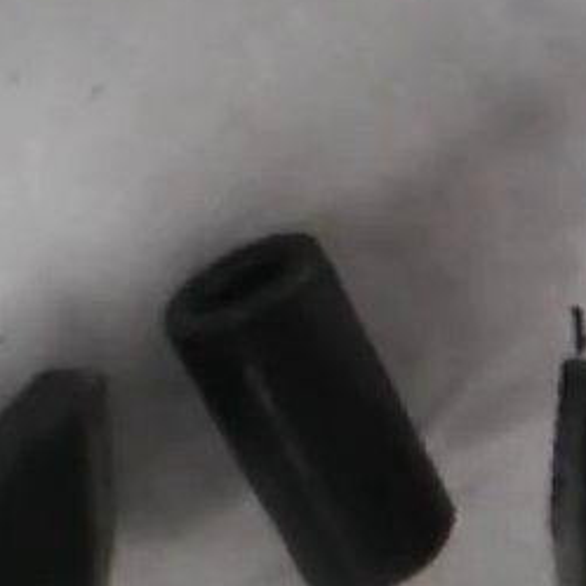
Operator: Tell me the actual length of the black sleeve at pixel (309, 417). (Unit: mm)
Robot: 39
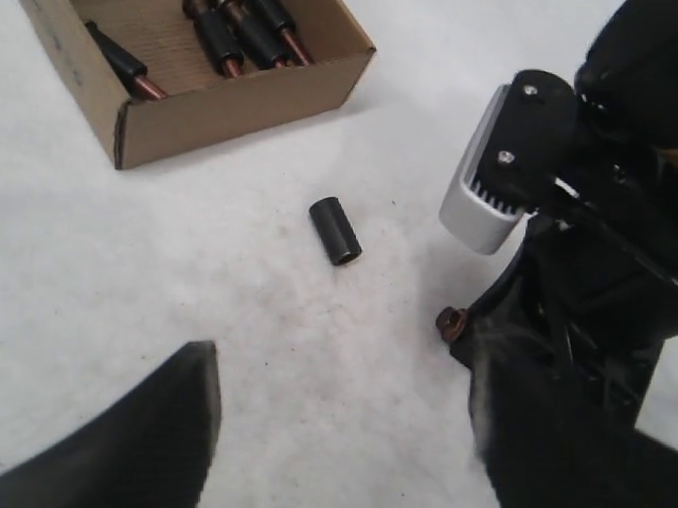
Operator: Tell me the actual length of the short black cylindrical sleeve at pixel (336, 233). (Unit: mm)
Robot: 37
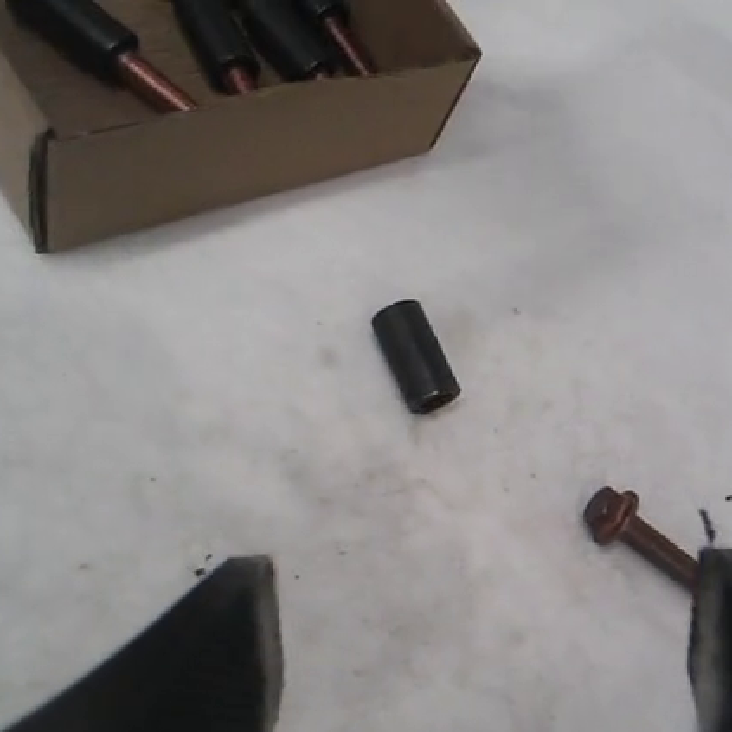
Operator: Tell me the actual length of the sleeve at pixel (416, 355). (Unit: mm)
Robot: 38
